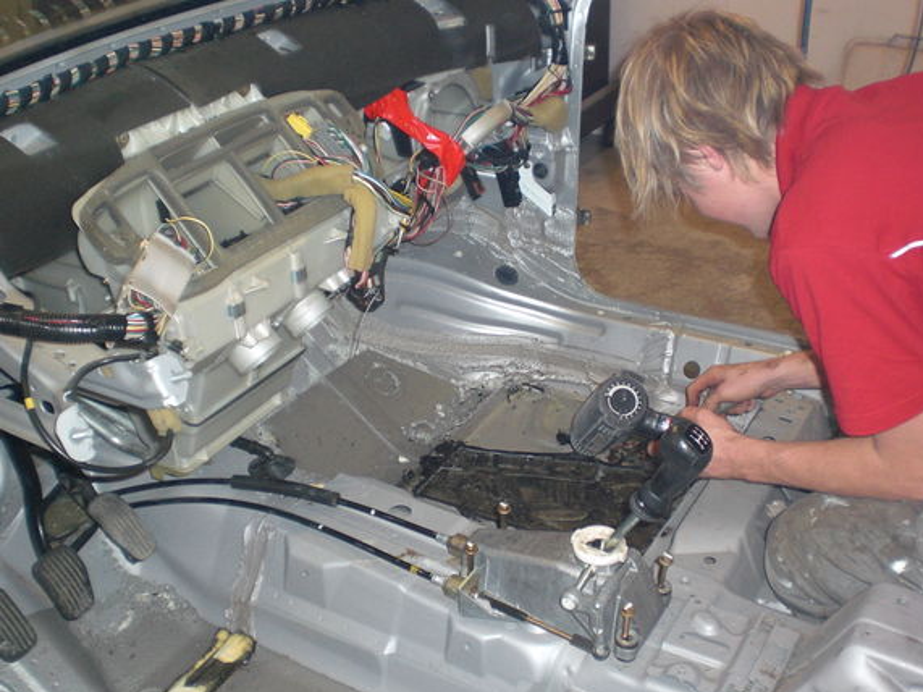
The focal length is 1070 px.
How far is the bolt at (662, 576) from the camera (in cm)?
115.0
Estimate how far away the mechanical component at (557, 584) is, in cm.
115.0
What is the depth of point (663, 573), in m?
1.14
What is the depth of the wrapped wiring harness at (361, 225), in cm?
134.0
